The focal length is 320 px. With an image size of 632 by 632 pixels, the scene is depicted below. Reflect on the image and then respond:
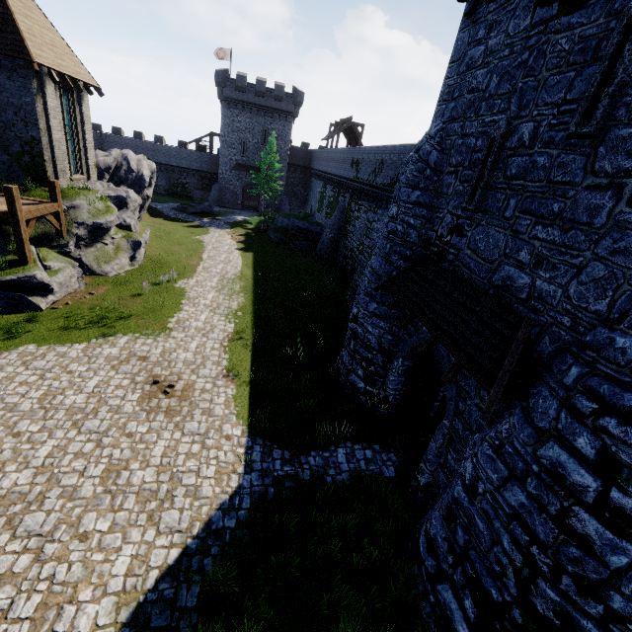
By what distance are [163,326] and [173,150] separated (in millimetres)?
43747

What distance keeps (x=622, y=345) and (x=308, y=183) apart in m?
52.7

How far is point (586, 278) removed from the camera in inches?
214

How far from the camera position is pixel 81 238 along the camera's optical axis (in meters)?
17.1

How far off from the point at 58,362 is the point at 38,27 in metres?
18.2

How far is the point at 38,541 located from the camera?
21.5ft

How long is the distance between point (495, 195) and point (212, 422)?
10326mm

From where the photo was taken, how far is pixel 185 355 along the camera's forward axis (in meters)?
13.1

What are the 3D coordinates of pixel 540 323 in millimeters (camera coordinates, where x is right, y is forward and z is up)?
(4393, 6180, -145)

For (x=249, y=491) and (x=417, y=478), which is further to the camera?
(x=417, y=478)

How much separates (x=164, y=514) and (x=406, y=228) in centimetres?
1089

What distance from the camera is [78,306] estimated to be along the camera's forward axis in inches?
587

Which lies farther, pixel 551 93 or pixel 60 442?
pixel 60 442

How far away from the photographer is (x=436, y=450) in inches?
341

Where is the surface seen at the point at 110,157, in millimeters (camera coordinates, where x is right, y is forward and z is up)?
(-15118, 23203, 11638)

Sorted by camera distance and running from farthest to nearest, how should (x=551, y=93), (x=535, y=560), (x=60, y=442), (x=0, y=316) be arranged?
(x=0, y=316) → (x=60, y=442) → (x=551, y=93) → (x=535, y=560)

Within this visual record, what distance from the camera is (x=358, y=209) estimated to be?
26.8m

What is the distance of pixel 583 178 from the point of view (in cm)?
563

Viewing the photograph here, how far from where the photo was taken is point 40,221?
631 inches

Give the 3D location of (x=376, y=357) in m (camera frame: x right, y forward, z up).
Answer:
(2.35, 12.20, -1.62)

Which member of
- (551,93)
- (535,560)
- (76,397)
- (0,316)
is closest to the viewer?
(535,560)

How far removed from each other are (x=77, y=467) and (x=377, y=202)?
21.8 m
